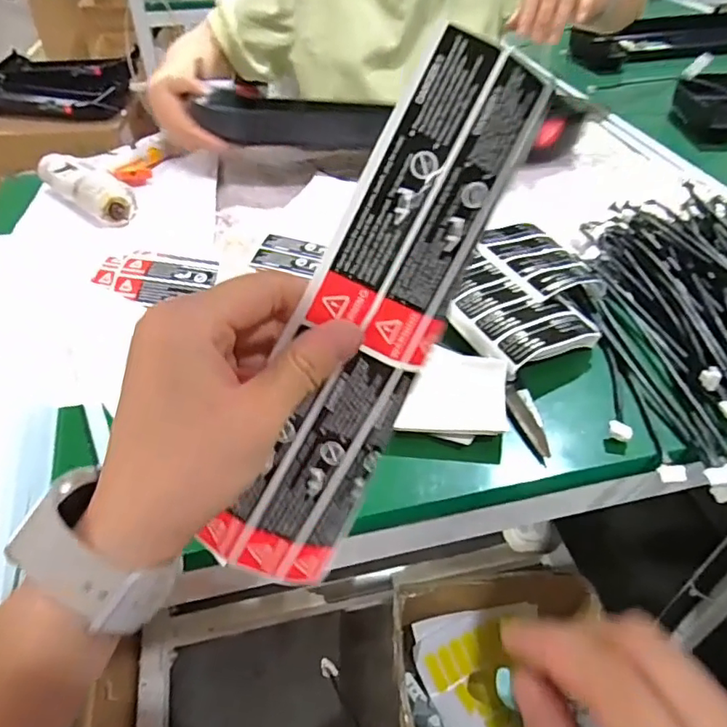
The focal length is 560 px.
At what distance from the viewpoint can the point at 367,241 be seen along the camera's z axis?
21.2cm

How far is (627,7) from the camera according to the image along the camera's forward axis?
2.521 feet

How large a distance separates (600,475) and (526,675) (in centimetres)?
20.5

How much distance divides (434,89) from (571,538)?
1219 millimetres

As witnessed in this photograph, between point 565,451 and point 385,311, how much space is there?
21.9cm

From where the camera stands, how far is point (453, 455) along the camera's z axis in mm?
384

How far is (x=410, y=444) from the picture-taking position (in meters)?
0.387

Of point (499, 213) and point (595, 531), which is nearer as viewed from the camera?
point (499, 213)

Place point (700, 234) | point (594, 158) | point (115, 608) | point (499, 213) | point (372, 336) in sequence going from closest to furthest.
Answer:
point (115, 608) → point (372, 336) → point (700, 234) → point (499, 213) → point (594, 158)

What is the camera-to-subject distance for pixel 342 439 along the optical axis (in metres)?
0.243

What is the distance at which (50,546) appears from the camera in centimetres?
19.6

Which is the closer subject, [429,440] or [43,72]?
[429,440]

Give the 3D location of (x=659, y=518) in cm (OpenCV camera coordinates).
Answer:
(59.1, 31.0, 111.9)

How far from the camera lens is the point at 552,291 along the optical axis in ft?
1.492

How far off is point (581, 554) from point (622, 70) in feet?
3.180

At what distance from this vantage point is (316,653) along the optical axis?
104.4 centimetres

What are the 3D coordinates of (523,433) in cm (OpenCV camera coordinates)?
(11.1, 4.9, 39.1)

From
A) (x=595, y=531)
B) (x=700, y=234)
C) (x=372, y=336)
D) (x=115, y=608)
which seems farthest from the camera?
(x=595, y=531)

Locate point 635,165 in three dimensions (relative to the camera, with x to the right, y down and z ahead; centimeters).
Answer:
(32.2, -23.4, 66.2)

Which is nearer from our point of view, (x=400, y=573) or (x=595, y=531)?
(x=400, y=573)

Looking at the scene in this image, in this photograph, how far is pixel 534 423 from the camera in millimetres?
394

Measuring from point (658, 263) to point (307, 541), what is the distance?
41.2cm

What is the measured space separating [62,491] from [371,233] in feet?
0.487
